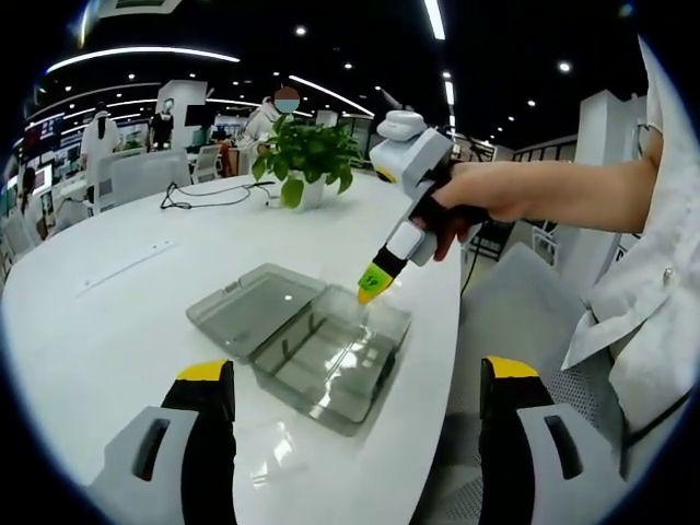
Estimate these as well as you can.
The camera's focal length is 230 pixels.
Q1. I need to know which of the point at (428, 318) and the point at (416, 125) is farther from the camera.
A1. The point at (428, 318)

Q2. I need to know which of the point at (260, 128) and the point at (427, 278) is farther from the camera.
A2. The point at (260, 128)

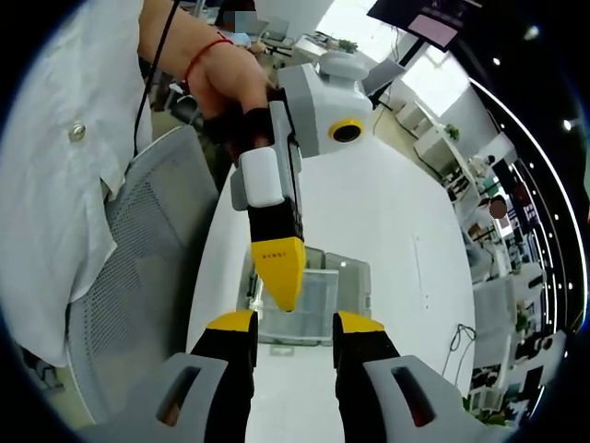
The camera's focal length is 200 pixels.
Q3. I need to know which of the point at (154, 266) and the point at (452, 214) is farther from the camera.
A3. The point at (452, 214)

Q4. I need to know which of the point at (189, 222) and the point at (280, 342) is farther from the camera.
A4. The point at (189, 222)

